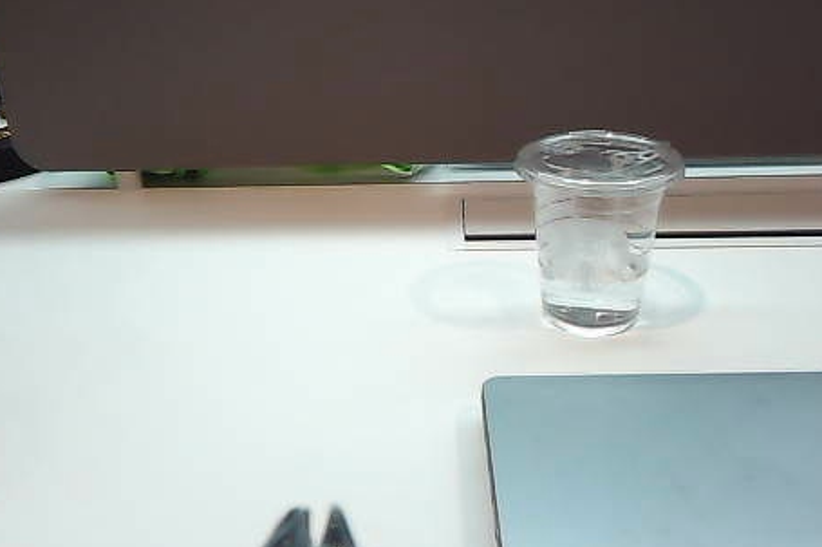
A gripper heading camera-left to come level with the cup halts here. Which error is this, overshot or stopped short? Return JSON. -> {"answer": "overshot"}
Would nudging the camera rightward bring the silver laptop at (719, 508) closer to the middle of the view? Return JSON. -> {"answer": "yes"}
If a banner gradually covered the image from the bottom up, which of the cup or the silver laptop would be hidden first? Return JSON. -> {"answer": "the silver laptop"}
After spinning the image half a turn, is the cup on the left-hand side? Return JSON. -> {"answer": "yes"}
